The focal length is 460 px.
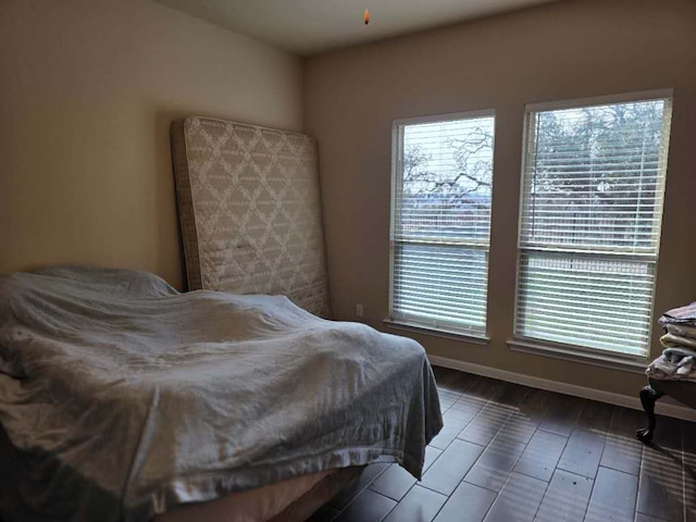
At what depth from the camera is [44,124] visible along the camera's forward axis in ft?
8.53

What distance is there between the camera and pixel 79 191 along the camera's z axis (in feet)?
9.14

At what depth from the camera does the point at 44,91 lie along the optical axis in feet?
8.48

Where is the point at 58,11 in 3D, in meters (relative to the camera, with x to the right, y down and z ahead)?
(-1.64, -1.42, 2.61)

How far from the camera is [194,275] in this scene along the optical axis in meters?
3.26

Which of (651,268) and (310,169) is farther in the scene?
(310,169)

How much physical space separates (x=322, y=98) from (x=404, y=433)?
3.15m

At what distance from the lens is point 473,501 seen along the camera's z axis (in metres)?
2.11

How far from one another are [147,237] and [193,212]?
0.35 meters

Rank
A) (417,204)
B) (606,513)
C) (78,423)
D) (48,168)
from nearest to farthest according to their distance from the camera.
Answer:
(78,423) < (606,513) < (48,168) < (417,204)

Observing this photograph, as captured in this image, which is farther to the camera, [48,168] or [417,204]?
[417,204]

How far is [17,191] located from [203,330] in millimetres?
1287

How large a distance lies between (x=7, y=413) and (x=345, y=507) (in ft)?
4.59

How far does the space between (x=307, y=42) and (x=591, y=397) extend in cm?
352

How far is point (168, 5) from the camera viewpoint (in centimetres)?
314

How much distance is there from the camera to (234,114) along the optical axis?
3.67m

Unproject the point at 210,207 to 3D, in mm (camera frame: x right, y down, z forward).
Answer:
(-992, -388, 3316)

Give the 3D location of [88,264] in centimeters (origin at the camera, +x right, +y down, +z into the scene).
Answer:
(-160, 2, 284)

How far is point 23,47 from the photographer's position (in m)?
2.49

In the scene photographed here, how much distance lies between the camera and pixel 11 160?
2.48 meters

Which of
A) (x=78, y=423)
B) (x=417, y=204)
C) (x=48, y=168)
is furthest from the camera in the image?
(x=417, y=204)

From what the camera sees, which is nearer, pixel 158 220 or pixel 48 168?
pixel 48 168

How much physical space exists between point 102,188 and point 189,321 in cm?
112
